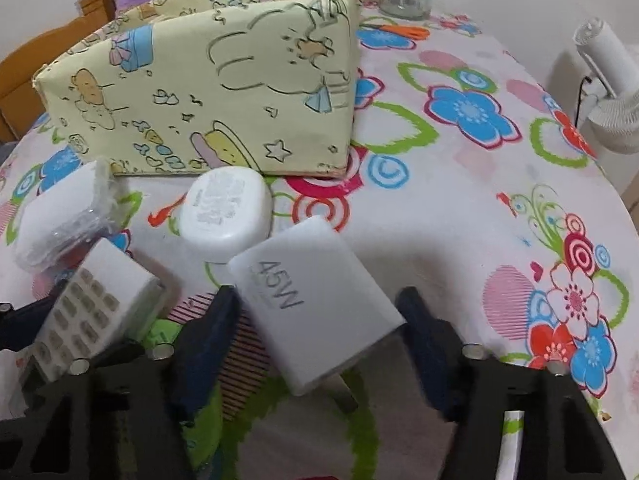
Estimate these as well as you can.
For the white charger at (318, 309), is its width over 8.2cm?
no
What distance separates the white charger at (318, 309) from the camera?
The camera sees the white charger at (318, 309) at a depth of 98mm.
